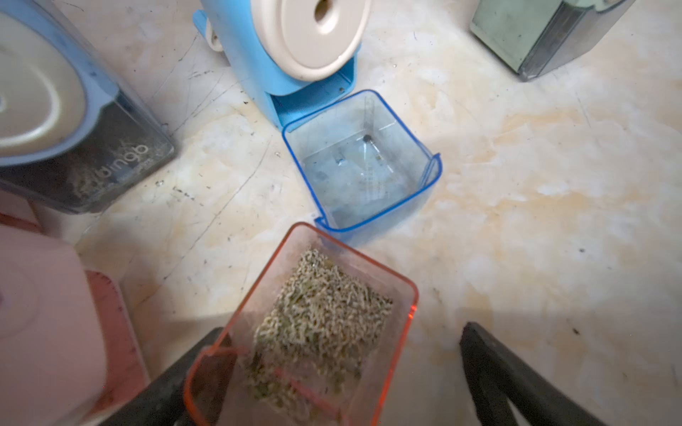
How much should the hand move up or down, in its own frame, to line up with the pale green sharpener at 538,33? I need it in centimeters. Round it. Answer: Go 11 centimeters up.
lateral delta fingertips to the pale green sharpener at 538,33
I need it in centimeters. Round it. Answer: About 11 centimeters right.
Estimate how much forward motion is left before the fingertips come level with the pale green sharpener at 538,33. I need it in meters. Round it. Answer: Estimated 0.10 meters.
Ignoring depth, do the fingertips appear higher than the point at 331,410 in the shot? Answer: Yes.
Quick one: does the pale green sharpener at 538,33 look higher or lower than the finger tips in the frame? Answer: In the frame, the pale green sharpener at 538,33 appears higher than the finger tips.
